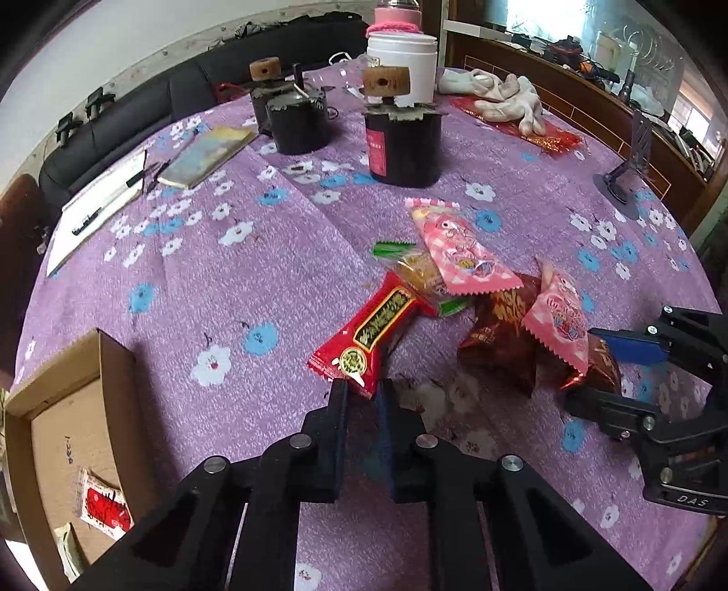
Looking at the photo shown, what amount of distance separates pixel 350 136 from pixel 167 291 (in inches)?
8.77

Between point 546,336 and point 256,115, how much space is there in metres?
0.341

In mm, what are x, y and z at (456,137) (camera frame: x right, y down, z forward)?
(92, -168, 217)

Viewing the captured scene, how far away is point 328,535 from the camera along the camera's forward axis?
98 mm

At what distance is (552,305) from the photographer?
10.9 centimetres

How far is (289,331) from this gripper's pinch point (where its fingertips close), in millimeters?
48

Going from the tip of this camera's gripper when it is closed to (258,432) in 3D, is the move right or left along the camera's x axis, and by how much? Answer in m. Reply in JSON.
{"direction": "left", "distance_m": 0.050}

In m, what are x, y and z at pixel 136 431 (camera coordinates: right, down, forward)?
(-0.124, 0.065, 0.107)

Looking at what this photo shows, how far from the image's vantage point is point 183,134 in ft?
0.960

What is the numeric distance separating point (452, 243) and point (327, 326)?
81 mm

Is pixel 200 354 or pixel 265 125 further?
pixel 265 125

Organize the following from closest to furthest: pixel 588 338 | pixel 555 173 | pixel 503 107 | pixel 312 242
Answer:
pixel 588 338
pixel 312 242
pixel 555 173
pixel 503 107

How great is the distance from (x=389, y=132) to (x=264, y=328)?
15.1 cm

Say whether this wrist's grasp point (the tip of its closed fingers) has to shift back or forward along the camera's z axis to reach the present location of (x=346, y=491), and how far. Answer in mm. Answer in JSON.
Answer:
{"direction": "back", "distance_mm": 22}

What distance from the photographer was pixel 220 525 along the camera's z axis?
4.7 cm

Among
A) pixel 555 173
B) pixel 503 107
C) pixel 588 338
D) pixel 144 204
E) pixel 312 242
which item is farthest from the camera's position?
pixel 503 107

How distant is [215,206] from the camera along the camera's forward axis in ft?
0.664

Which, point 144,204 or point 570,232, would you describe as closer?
point 570,232

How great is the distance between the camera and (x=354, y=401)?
12.9 cm

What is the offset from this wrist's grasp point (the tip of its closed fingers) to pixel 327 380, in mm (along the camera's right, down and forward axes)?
(-16, -2, 3)

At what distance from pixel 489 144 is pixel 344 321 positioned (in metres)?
0.227

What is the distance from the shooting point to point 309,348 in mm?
142

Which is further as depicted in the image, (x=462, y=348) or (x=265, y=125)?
(x=265, y=125)

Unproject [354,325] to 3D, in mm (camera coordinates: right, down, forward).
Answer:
(-2, 6, 132)

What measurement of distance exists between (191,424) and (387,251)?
0.151 m

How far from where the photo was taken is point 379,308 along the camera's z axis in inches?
5.37

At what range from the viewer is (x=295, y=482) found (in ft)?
0.211
